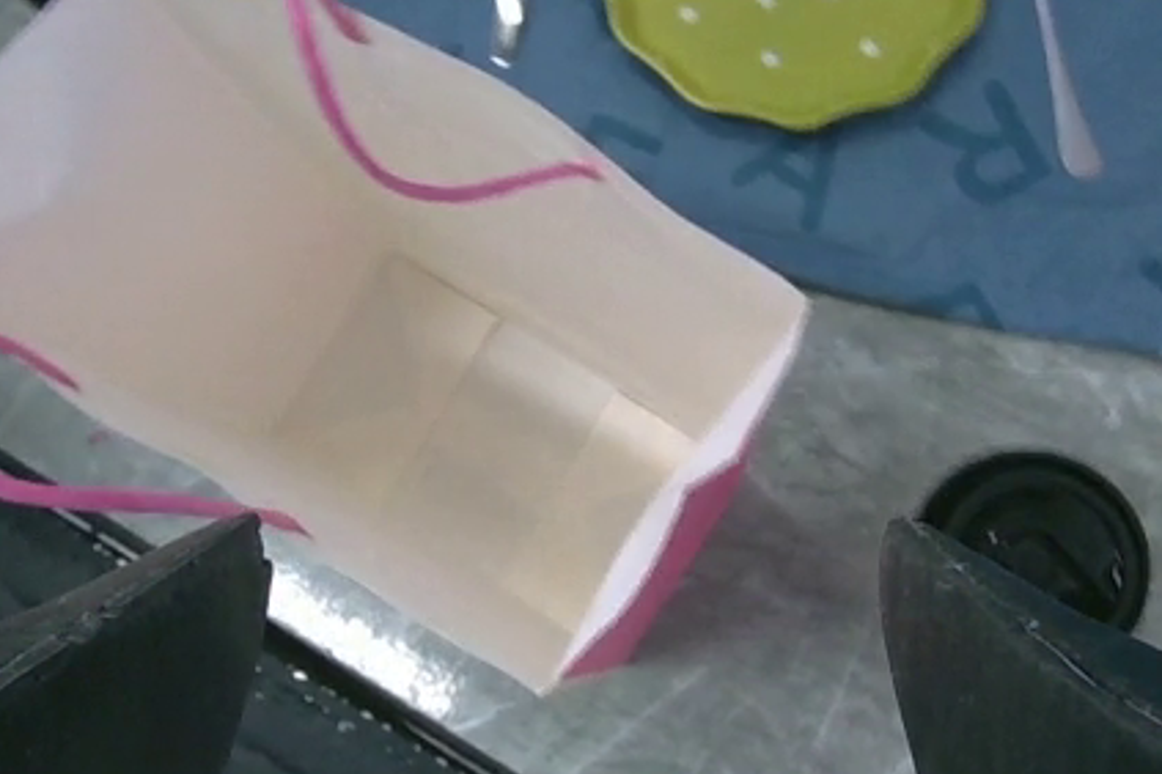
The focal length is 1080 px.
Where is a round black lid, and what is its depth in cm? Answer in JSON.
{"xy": [1039, 514], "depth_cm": 39.7}
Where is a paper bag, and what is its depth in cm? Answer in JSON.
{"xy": [306, 256], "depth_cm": 47.0}
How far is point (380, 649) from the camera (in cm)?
51.7
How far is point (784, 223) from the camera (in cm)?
52.6
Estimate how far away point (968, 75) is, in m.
0.528
